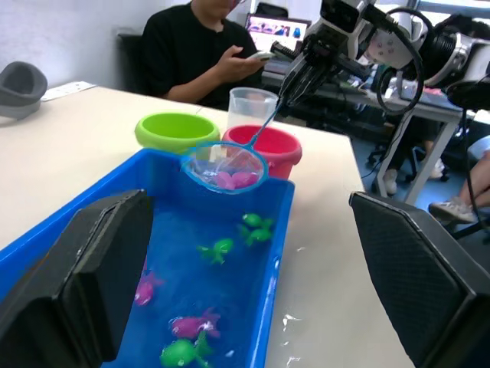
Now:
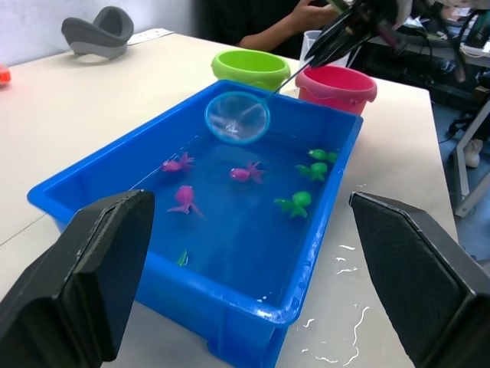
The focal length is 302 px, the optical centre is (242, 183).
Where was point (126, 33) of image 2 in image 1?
[38, 90]
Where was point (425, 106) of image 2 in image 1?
[347, 154]
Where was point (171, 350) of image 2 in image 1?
out of view
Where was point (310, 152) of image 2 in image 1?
[244, 217]
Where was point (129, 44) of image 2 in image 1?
[44, 100]
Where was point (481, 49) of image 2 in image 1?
[384, 95]
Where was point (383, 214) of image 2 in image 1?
on the gripper
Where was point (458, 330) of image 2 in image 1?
on the gripper
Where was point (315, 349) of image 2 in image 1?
out of view
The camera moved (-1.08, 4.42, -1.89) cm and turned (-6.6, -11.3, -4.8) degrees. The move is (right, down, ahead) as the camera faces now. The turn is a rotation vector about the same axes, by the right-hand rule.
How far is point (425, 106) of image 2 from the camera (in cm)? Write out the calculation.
Same point in image 1: (347, 154)
Lens distortion: small
With the camera's turn undone = (347, 154) rotated by (6.6, 11.3, 4.8) degrees = (426, 126)
Parallax in y = 126 - 106 = 20 px
Pixels from centre = 126 - 183 = -57 px
Depth = (focal length * move down - pixels from centre * move ahead) / parallax = (302 * 4.42 - (-57) * (-1.89)) / 20 = (1334.84 - 107.73) / 20 = 1227.11 / 20 = 61.4 cm
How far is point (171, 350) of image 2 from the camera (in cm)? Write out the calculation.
Same point in image 1: out of view, so can't triangulate
Depth: about 20.2 cm
